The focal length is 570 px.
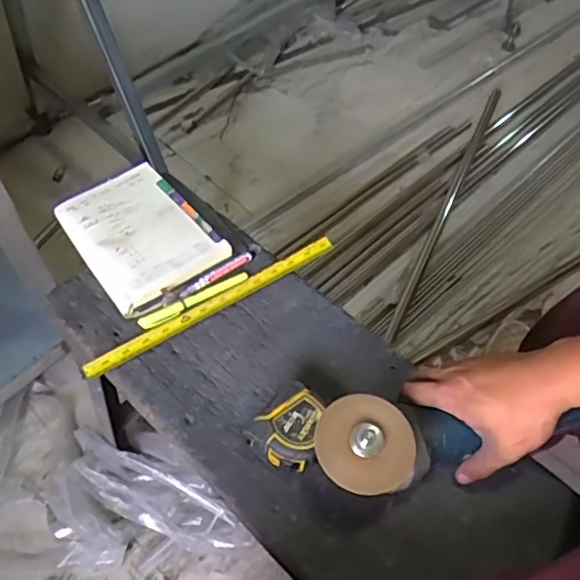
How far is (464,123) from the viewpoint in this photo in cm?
145.0

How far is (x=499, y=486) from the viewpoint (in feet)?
1.85

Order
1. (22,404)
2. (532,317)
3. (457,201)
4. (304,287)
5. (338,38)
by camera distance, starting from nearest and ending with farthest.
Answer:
(304,287)
(22,404)
(532,317)
(457,201)
(338,38)

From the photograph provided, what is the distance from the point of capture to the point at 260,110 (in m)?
1.47

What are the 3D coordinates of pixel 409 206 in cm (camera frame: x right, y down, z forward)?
(27.3, -19.1, 129.9)

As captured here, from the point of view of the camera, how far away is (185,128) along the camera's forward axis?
55.75 inches

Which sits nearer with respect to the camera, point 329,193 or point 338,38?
point 329,193

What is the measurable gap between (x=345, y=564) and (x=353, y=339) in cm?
24.4

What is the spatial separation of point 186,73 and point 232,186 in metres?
0.34

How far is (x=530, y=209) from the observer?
128.7cm

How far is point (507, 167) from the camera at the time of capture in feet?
4.54

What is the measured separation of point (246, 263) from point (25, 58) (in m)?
0.78

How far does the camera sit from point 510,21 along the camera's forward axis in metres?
1.59

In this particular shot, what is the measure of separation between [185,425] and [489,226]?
0.91m

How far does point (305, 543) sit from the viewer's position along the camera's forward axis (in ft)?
1.79

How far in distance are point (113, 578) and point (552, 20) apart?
1.70 metres

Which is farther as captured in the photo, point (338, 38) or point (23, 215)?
point (338, 38)

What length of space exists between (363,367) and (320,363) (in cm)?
5.0

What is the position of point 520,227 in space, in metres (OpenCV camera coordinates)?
(0.511, -0.139, 1.258)

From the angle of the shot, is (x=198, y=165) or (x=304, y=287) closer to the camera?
(x=304, y=287)

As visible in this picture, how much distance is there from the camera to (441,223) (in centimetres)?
125.6

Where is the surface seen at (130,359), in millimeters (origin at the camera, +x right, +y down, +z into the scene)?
(-181, 79, 646)

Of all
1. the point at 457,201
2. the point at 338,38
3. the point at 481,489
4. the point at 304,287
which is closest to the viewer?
the point at 481,489
